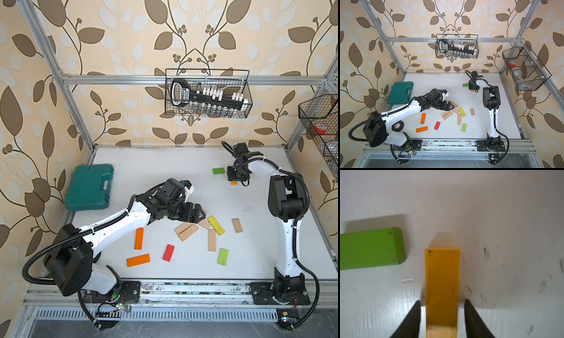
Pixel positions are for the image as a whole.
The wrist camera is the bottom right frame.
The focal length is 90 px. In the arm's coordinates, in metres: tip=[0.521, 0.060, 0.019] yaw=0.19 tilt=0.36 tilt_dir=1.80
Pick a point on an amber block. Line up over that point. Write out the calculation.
Amber block: pixel (442, 279)
Spot straight below the gripper: (439, 306)
Gap right in the picture ≈ 0.002 m
Gap up in the picture ≈ 0.034 m
Picture right, in the arm's axes = (cos(yaw), sin(yaw)) = (cos(0.19), sin(0.19)) = (0.982, 0.189)
Picture up, in the arm's axes = (-sin(yaw), cos(yaw)) = (-0.189, 0.982)
Move = gap right × picture right + gap up × picture up = 0.002 × (0.982, 0.189) + 0.034 × (-0.189, 0.982) = (-0.004, 0.034) m
Goal = tip + move = (0.521, 0.060) + (-0.004, 0.034) = (0.517, 0.094) m
Length of the move = √((-0.004)² + 0.034²) = 0.034 m
Already lined up (within 0.02 m)? 0.034 ≥ 0.02, so no
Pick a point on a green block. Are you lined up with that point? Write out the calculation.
Green block: pixel (366, 248)
Spot straight below the gripper: (439, 306)
Gap right in the picture ≈ -0.059 m
Gap up in the picture ≈ 0.055 m
Picture right, in the arm's axes = (cos(yaw), sin(yaw)) = (cos(0.19), sin(0.19)) = (0.982, 0.189)
Picture up, in the arm's axes = (-sin(yaw), cos(yaw)) = (-0.189, 0.982)
Move = gap right × picture right + gap up × picture up = -0.059 × (0.982, 0.189) + 0.055 × (-0.189, 0.982) = (-0.068, 0.043) m
Goal = tip + move = (0.521, 0.060) + (-0.068, 0.043) = (0.453, 0.103) m
Length of the move = √((-0.068)² + 0.043²) = 0.080 m
Lined up (within 0.02 m)? 0.080 ≥ 0.02, so no
